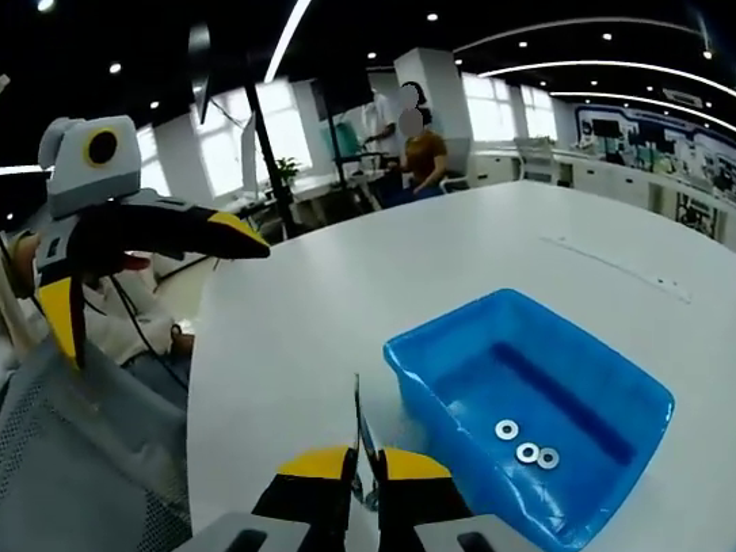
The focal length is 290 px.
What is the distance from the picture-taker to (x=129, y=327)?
57.5cm

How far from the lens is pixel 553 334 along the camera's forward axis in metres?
0.173

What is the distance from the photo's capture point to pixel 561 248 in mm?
389

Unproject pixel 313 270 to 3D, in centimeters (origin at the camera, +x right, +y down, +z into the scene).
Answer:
(-9.1, -1.0, 47.7)

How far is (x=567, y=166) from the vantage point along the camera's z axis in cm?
214.5

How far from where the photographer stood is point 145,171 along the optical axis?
3.153 m

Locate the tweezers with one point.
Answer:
(362, 438)

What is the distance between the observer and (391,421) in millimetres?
186

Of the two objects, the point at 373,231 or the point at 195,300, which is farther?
the point at 195,300

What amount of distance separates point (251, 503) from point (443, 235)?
49.4cm

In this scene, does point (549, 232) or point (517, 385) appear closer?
point (517, 385)

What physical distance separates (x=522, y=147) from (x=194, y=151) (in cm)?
423.8

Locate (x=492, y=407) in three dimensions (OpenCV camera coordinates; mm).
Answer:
(90, 91, 175)

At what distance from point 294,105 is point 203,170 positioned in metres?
1.684

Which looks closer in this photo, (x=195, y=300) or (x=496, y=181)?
(x=195, y=300)

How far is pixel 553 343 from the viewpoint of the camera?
0.173 meters

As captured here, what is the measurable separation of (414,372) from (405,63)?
15.104 ft

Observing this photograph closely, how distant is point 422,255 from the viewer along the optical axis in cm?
44.8
